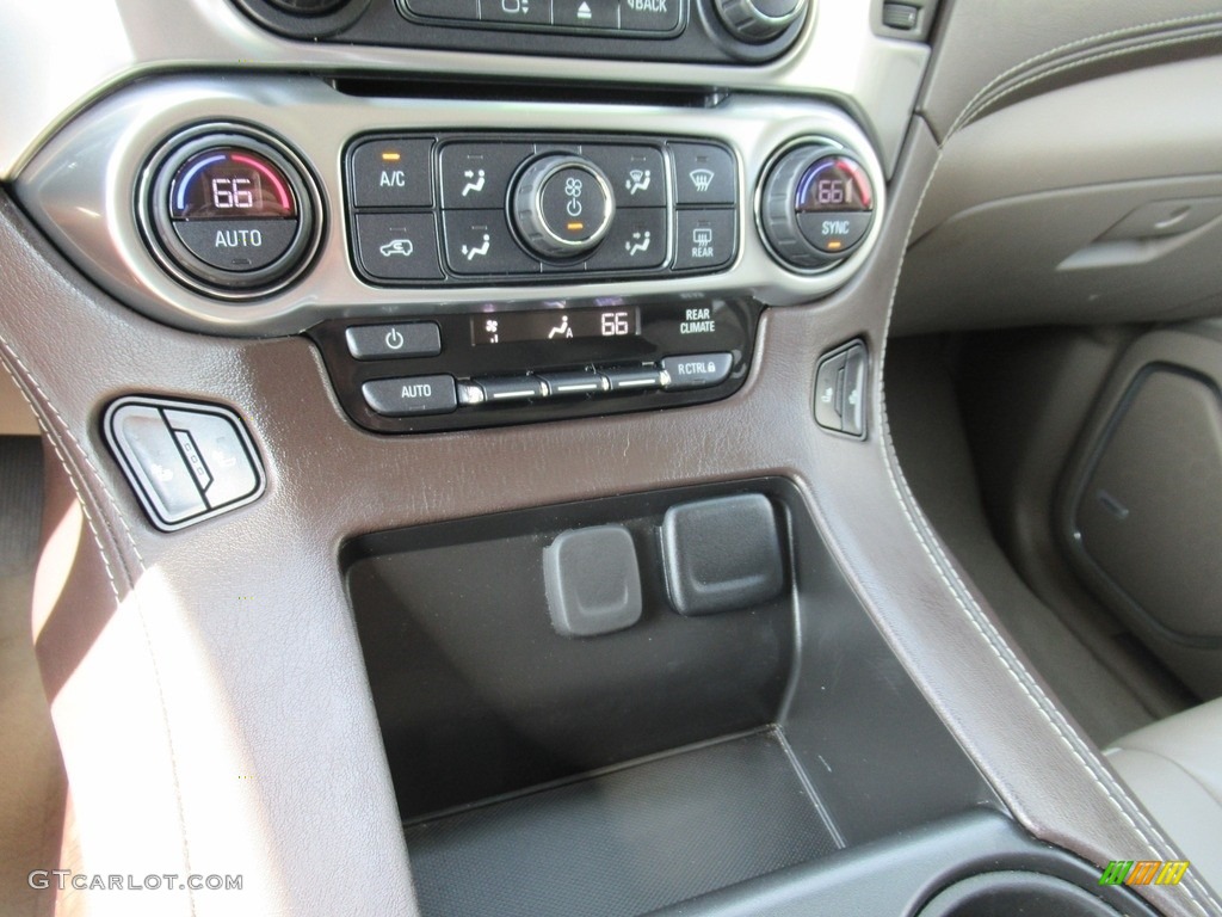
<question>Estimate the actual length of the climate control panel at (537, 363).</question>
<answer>14.5 cm</answer>
